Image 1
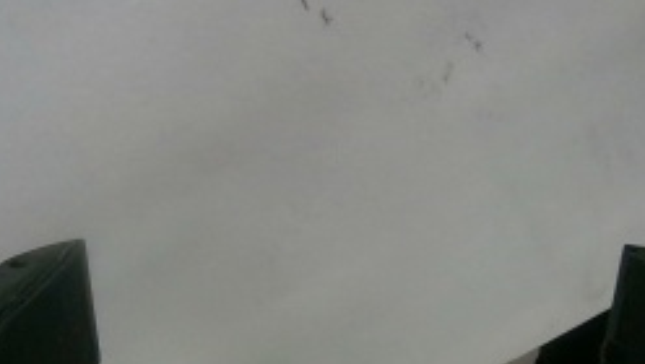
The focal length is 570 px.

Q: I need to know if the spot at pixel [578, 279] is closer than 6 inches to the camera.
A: No
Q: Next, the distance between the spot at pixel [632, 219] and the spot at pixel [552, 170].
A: 1.6 inches
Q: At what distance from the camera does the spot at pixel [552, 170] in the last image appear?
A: 8.4 inches
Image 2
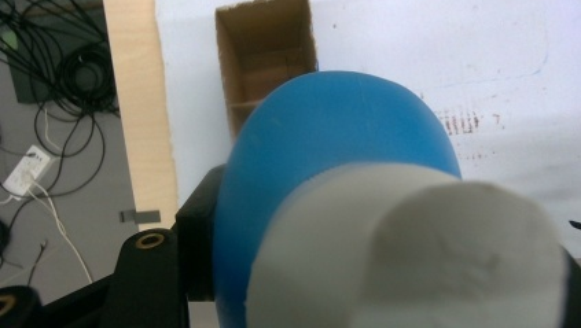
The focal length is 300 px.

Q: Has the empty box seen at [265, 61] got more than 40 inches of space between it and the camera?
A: No
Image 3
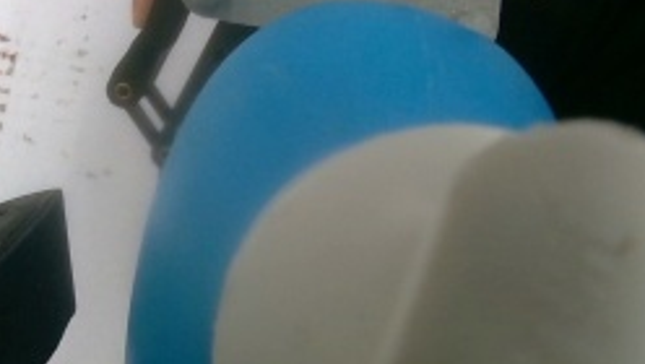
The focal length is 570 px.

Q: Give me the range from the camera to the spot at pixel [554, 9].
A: 18.0 inches
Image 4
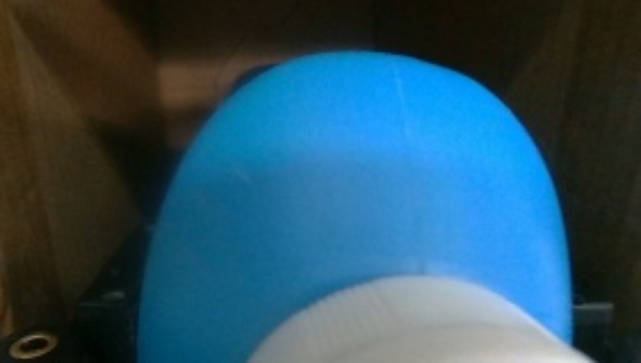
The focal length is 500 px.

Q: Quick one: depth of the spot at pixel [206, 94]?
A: 8.3 inches
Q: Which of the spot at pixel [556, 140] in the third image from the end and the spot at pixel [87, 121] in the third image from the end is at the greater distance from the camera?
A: The spot at pixel [87, 121] in the third image from the end
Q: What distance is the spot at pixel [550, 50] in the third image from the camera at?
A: 17.8 inches
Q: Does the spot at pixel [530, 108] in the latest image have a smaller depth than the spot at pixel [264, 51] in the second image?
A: Yes
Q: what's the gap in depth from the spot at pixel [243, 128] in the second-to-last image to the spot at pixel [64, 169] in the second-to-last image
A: 9.9 inches
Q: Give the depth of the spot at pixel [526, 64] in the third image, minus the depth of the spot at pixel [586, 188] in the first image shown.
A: 9.3 inches
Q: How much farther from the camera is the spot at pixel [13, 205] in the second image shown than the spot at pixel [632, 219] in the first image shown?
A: 37.5 inches
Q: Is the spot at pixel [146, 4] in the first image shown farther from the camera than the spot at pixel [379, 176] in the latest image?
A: Yes
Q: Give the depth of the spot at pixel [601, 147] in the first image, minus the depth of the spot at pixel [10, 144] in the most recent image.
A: 6.0 inches
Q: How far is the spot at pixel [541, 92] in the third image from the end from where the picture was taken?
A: 18.2 inches
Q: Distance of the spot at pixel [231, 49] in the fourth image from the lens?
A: 8.2 inches
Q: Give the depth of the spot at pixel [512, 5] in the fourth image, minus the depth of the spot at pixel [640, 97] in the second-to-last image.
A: -11.5 inches
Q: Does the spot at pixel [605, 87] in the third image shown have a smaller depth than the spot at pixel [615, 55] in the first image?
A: No
